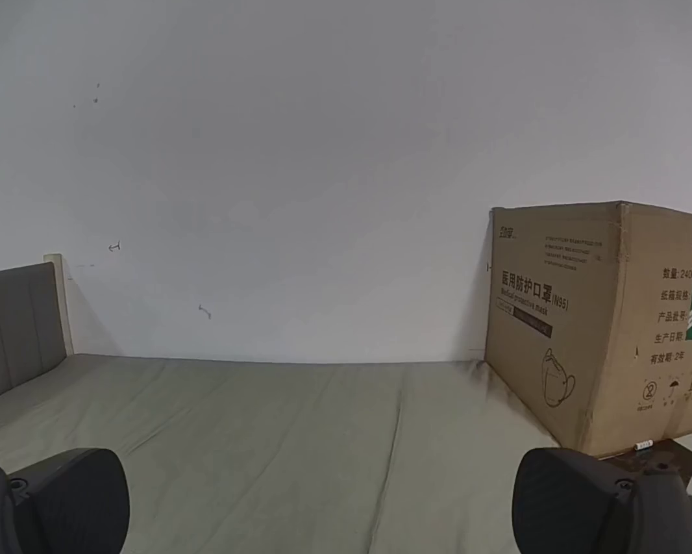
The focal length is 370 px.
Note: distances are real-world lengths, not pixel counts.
Pixel x=315, y=65 and pixel x=123, y=441: distance?
1166 mm
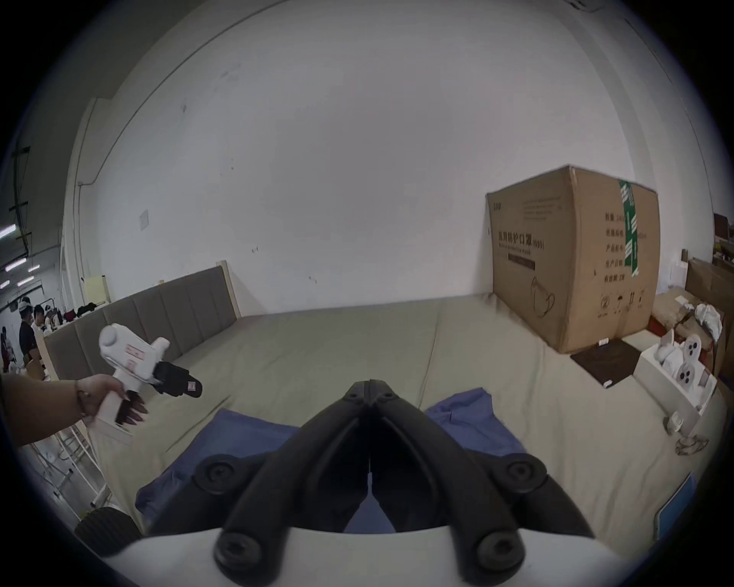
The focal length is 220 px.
Pixel x=549, y=289 and pixel x=381, y=326: distance?
602 mm
